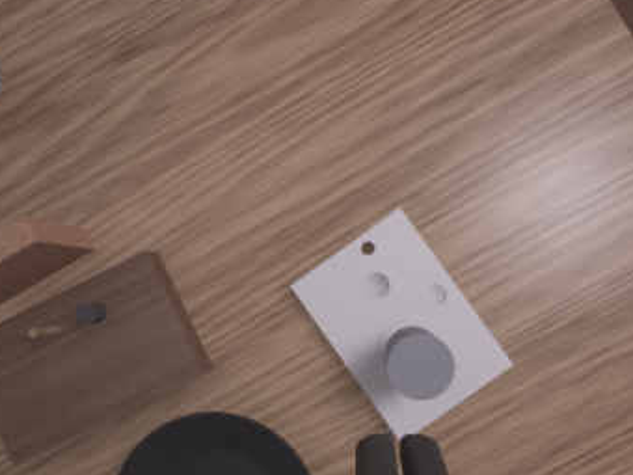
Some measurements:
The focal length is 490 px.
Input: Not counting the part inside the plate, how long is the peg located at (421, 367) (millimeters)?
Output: 61 mm
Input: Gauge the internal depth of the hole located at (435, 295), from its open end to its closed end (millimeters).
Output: 5 mm
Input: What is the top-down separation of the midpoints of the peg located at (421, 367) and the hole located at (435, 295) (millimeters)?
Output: 47 mm
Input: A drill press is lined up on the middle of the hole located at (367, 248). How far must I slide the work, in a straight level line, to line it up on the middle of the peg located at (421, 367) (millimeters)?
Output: 86 mm
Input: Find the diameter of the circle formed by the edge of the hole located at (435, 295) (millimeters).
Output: 16 mm
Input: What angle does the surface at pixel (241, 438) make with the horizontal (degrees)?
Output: 31°
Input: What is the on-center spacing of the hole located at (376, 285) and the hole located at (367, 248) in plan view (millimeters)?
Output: 29 mm
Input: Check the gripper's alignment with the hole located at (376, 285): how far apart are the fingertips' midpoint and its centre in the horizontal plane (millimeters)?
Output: 31 mm
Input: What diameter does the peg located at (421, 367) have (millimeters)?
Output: 42 mm
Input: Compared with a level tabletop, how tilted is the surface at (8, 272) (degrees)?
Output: 90°
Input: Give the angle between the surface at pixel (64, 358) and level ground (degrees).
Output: 0°
